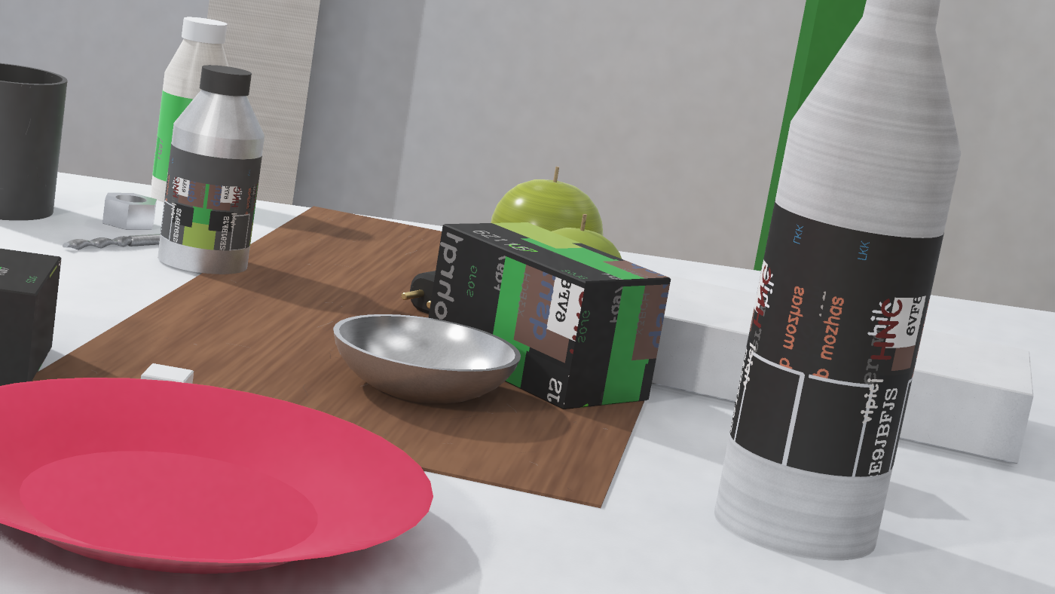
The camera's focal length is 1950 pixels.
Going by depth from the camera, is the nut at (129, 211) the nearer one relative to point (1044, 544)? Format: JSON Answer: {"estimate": false}
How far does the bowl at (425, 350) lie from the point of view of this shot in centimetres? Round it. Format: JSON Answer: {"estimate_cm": 105}
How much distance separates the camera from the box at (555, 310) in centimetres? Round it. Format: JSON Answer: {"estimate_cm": 103}
